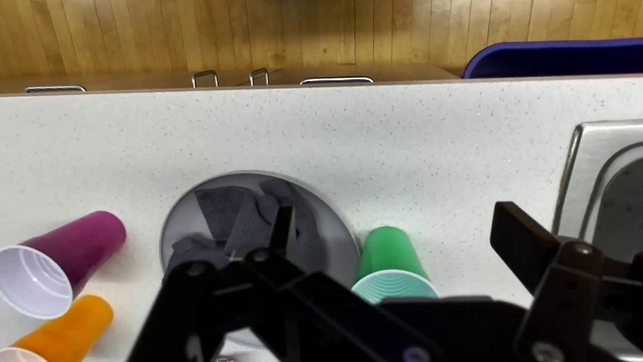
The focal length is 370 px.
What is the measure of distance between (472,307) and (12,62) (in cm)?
177.1

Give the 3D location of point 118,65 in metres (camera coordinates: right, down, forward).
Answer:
(-0.729, -0.395, 1.298)

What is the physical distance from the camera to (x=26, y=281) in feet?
1.388

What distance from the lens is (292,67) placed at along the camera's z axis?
4.018 ft

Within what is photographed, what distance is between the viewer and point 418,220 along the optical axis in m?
0.438

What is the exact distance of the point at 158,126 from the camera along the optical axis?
0.434 meters

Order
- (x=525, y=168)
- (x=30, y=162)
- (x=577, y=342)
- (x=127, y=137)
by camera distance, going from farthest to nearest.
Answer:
(x=30, y=162), (x=127, y=137), (x=525, y=168), (x=577, y=342)

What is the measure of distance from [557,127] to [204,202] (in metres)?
0.407

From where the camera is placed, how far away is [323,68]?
116.7 centimetres

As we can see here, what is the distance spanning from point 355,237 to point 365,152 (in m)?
0.111

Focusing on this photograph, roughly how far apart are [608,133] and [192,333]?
441 millimetres

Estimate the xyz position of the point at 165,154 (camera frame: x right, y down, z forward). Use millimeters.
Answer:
(-194, -28, 445)

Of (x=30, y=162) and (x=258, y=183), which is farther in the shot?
(x=30, y=162)

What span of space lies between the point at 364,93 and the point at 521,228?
0.281 metres

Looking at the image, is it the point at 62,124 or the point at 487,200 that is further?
the point at 62,124

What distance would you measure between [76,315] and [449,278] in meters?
0.501

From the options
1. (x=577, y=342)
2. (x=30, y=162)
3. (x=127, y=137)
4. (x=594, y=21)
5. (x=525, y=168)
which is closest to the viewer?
(x=577, y=342)

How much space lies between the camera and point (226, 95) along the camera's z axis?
411 millimetres

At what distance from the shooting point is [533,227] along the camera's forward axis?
0.131 metres

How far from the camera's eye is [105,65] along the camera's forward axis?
4.279 ft

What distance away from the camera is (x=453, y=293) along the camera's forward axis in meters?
0.467

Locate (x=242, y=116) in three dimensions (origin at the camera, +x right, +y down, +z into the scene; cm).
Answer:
(-9.4, -6.8, 41.8)
